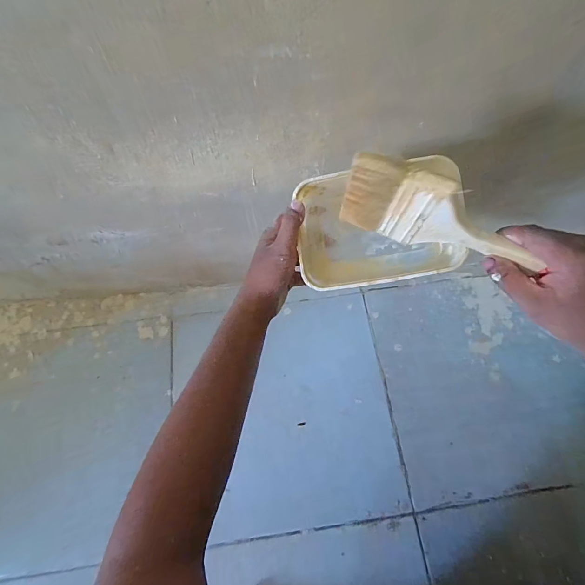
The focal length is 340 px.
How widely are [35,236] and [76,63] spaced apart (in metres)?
0.303

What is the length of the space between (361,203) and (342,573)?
1.872ft

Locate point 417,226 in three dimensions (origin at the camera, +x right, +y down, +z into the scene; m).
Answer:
(0.115, -0.061, 0.317)

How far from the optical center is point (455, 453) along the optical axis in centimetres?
61.3

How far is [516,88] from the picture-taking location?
342 mm

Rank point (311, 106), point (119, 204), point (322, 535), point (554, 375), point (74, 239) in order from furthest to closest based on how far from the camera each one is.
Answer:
point (554, 375), point (322, 535), point (74, 239), point (119, 204), point (311, 106)

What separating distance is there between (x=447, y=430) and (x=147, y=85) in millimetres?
678

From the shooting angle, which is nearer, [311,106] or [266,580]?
[311,106]

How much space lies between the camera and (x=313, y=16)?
0.261 metres

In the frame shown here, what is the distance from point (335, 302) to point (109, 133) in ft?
1.586

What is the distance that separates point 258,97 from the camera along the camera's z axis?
32.0 centimetres

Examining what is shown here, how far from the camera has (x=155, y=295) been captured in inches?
27.14

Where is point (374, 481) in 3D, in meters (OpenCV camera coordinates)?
(0.141, 0.326, 0.594)

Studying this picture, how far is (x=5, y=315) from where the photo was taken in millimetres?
678

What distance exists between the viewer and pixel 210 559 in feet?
1.717

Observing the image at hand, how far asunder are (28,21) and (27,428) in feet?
2.296

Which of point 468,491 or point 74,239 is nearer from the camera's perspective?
point 74,239

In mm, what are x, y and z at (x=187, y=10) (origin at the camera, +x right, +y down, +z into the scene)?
(-76, -205, 251)

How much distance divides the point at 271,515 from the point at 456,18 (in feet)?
2.210

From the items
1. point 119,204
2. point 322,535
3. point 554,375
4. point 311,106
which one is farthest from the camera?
point 554,375

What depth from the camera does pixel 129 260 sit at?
57.9 centimetres

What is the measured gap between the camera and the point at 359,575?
0.541m

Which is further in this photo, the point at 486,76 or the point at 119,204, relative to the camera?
the point at 119,204
